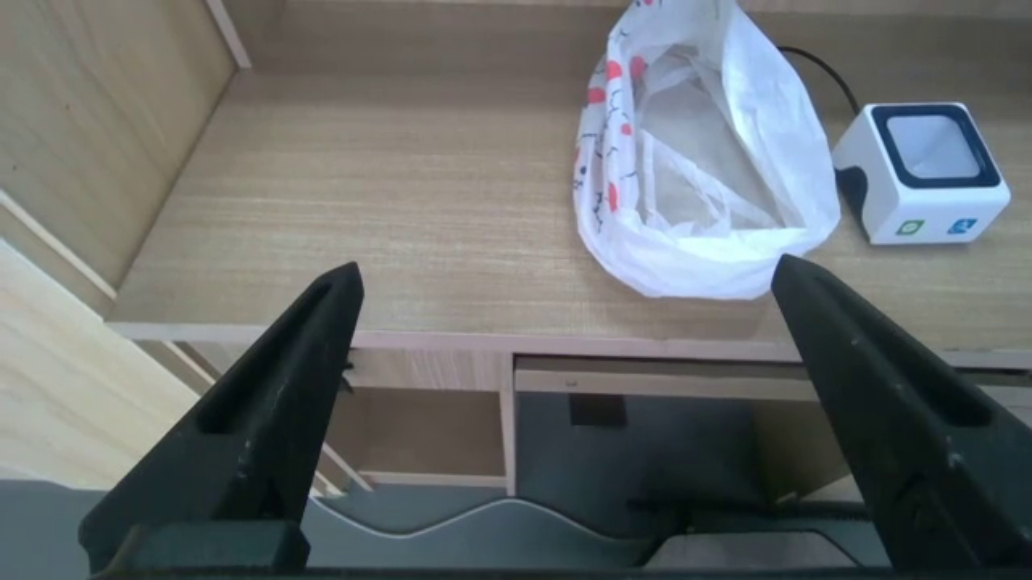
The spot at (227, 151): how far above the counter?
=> 0.0 inches.
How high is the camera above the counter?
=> 13.8 inches.
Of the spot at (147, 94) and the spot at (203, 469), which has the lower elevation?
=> The spot at (147, 94).
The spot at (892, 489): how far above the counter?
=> 10.3 inches.
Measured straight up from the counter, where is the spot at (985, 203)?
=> 2.0 inches.
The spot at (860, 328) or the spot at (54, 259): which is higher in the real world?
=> The spot at (860, 328).
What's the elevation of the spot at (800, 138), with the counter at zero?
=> 2.4 inches.
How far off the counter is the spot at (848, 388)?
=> 10.2 inches.
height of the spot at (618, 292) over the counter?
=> 0.0 inches.
